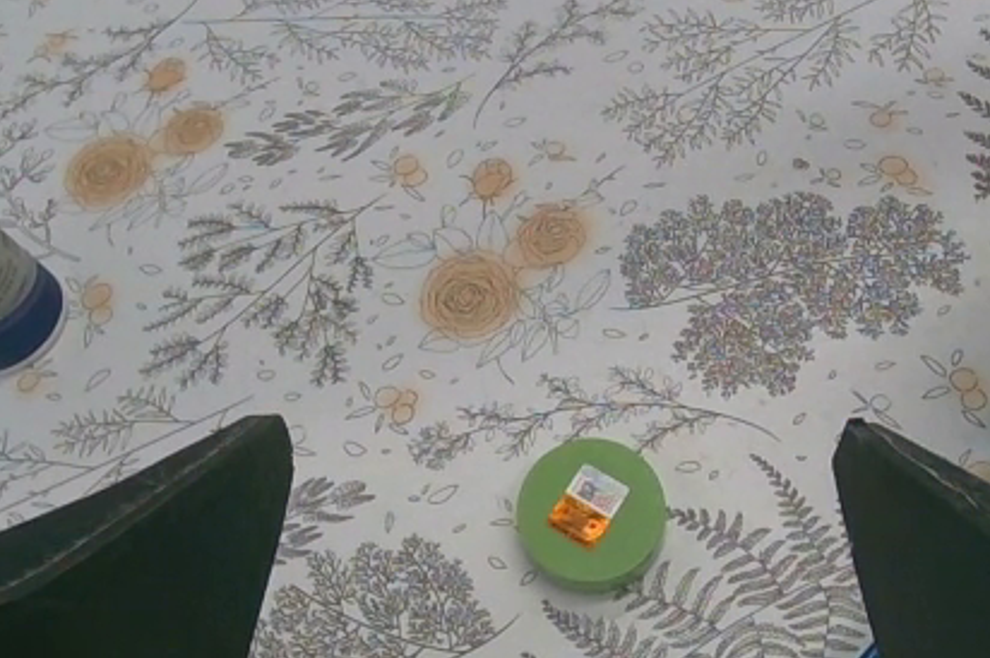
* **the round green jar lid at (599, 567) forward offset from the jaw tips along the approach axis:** 5.3 centimetres
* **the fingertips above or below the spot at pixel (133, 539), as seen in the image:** above
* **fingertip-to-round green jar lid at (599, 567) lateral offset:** right: 1.0 centimetres
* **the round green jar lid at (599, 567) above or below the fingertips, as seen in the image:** below
